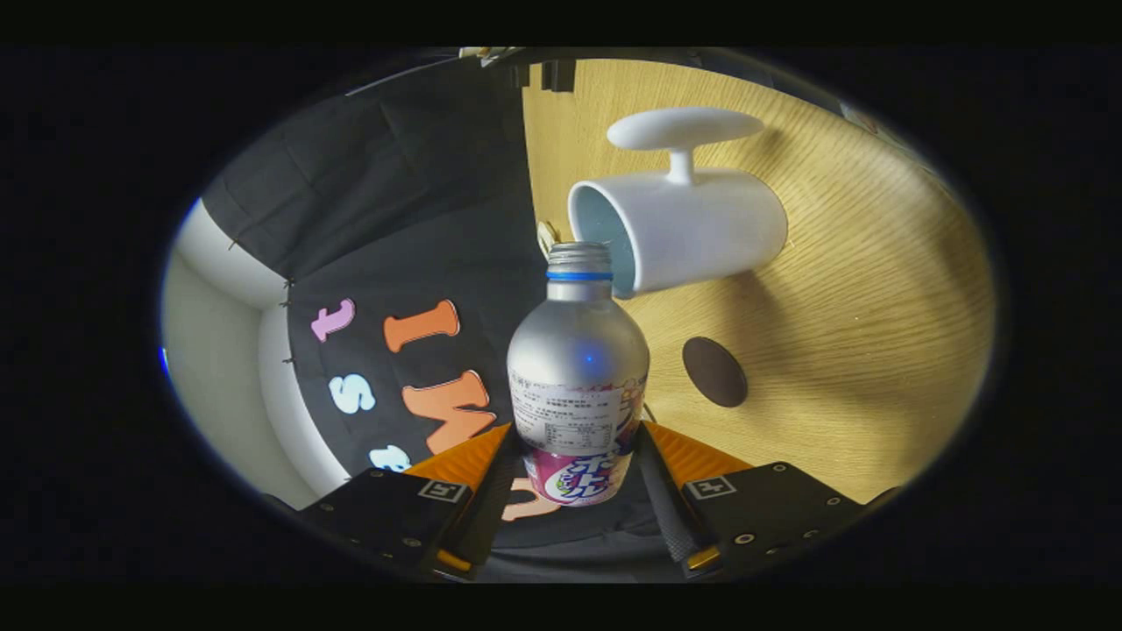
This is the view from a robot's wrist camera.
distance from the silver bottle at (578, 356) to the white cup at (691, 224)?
Approx. 6.6 centimetres
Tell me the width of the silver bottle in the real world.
Approx. 5.6 centimetres
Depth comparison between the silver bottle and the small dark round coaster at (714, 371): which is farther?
The small dark round coaster
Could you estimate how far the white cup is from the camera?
Approx. 8.5 centimetres
